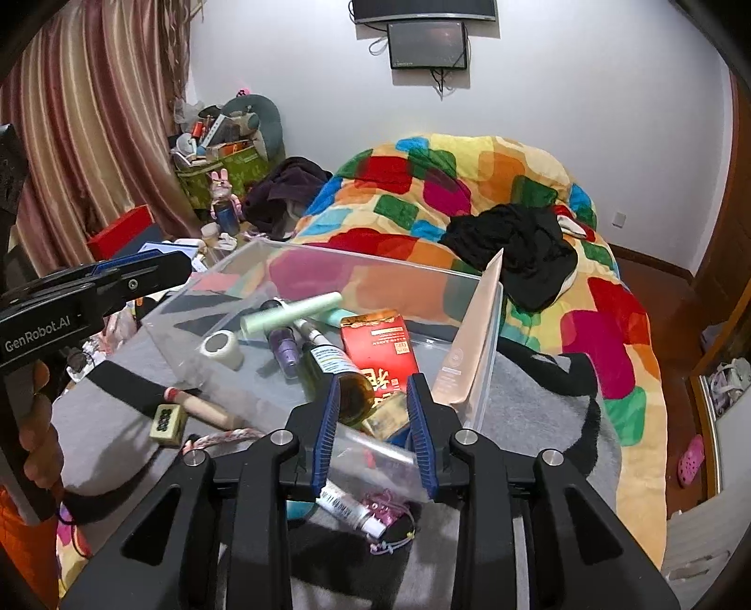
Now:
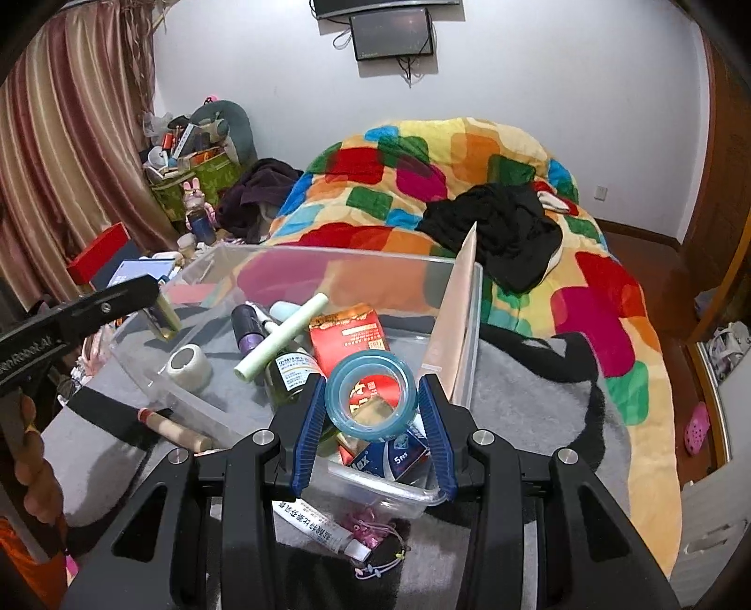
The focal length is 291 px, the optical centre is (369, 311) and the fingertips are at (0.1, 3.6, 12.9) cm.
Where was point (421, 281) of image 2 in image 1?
[441, 293]
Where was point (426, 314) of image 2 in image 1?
[447, 323]
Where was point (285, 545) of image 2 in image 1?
[305, 521]
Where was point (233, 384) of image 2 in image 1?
[263, 370]
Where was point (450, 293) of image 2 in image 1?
[473, 308]
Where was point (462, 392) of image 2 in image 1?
[479, 397]
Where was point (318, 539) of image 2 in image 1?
[339, 515]
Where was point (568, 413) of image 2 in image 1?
[568, 423]
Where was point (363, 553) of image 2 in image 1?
[378, 530]
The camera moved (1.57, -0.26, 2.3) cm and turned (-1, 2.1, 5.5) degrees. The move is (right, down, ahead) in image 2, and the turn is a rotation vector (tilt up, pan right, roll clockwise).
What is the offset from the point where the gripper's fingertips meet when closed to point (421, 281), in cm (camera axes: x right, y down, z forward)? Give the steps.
Match in image 1: (441, 293)
Lens distortion: too large to triangulate
Estimated depth ≈ 21.7 cm
Right of the camera = (x - centre x) · depth / focal length = (421 - 369) · 21.7 / 291 = 3.9 cm
Down from the camera = (y - centre y) · depth / focal length = (281 - 311) · 21.7 / 291 = -2.2 cm
Offset = (right, down, depth) - fingertips = (3.9, -2.2, 21.7) - (0.1, 3.6, 12.9) = (3.8, -5.8, 8.8) cm
Between the fingers? no
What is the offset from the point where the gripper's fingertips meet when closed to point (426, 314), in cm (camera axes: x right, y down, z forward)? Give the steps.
Match in image 1: (447, 323)
Lens distortion: too large to triangulate
Estimated depth ≈ 23.5 cm
Right of the camera = (x - centre x) · depth / focal length = (426 - 369) · 23.5 / 291 = 4.6 cm
Down from the camera = (y - centre y) · depth / focal length = (314 - 311) · 23.5 / 291 = 0.2 cm
Offset = (right, down, depth) - fingertips = (4.6, 0.2, 23.5) - (0.1, 3.6, 12.9) = (4.5, -3.4, 10.6) cm
Between the fingers? no
